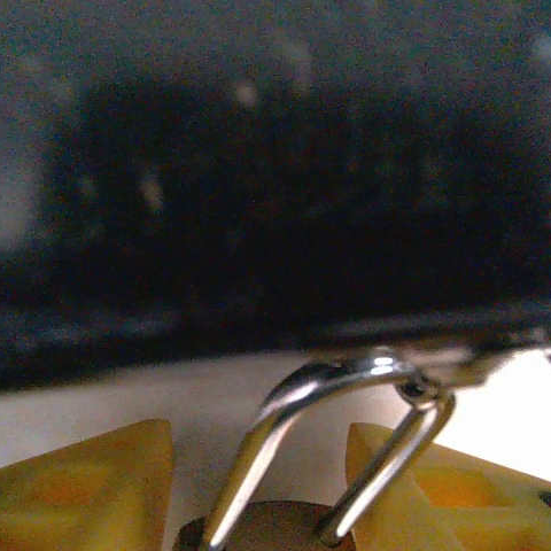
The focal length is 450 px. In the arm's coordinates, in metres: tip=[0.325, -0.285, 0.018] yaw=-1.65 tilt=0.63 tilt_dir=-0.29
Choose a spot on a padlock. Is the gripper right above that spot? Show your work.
Padlock: pixel (281, 529)
Where the gripper would land: (256, 439)
Offset right in the picture ≈ 0.001 m
Offset up in the picture ≈ -0.010 m
Picture right, in the arm's axes = (cos(yaw), sin(yaw)) = (cos(-1.65), sin(-1.65)) = (-0.079, -0.997)
Picture up, in the arm's axes = (-sin(yaw), cos(yaw)) = (0.997, -0.079)
Move = offset right × picture right + offset up × picture up = 0.001 × (-0.079, -0.997) + (-0.010) × (0.997, -0.079) = (-0.010, 0.000) m
New position = tip + move = (0.325, -0.285) + (-0.010, 0.000) = (0.315, -0.285) m
Distance to move = √((-0.010)² + 0.000²) = 0.010 m
Lined up (within 0.02 m)? 0.010 < 0.02, so yes
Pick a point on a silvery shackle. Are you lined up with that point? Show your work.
Silvery shackle: pixel (294, 395)
Where the gripper would land: (256, 439)
Offset right in the picture ≈ -0.003 m
Offset up in the picture ≈ 0.014 m
Picture right, in the arm's axes = (cos(yaw), sin(yaw)) = (cos(-1.65), sin(-1.65)) = (-0.079, -0.997)
Picture up, in the arm's axes = (-sin(yaw), cos(yaw)) = (0.997, -0.079)
Move = offset right × picture right + offset up × picture up = -0.003 × (-0.079, -0.997) + 0.014 × (0.997, -0.079) = (0.014, 0.002) m
New position = tip + move = (0.325, -0.285) + (0.014, 0.002) = (0.339, -0.283) m
Distance to move = √(0.014² + 0.002²) = 0.014 m
Lined up (within 0.02 m)? 0.014 < 0.02, so yes
